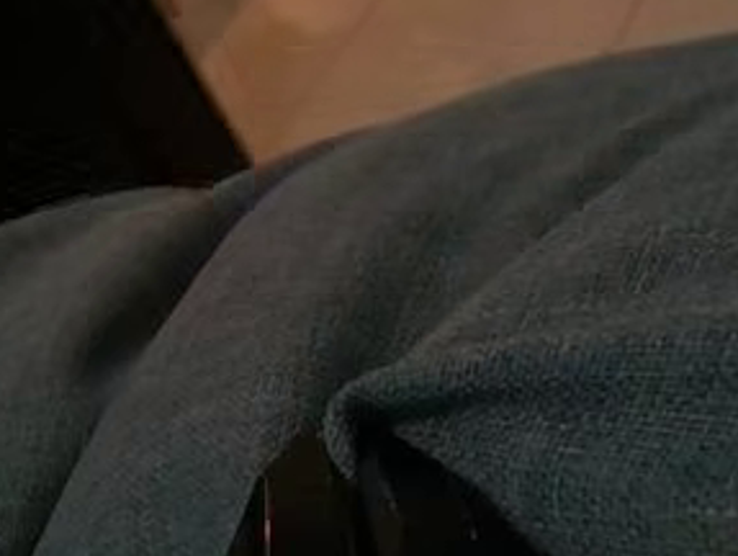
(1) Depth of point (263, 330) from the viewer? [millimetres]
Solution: 125 millimetres
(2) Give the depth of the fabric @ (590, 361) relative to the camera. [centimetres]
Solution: 9.4 centimetres
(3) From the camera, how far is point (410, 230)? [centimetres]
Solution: 14.1 centimetres
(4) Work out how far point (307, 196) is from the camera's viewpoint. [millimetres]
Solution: 155 millimetres
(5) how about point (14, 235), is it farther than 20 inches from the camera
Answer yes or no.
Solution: no
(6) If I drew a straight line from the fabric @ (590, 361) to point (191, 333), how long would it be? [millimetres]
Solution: 57 millimetres
